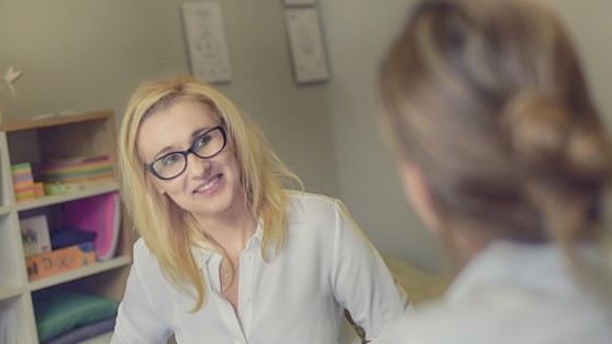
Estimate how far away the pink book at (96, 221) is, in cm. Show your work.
Edge pixels: (99, 194), (99, 261)
Physical size ≈ 22.2 cm
Size in the image = 261 - 194 = 67 px
Focal length ≈ 930 px
Depth = focal length * physical size / size in the image = 930 * 22.2 / 67 = 308.1 cm
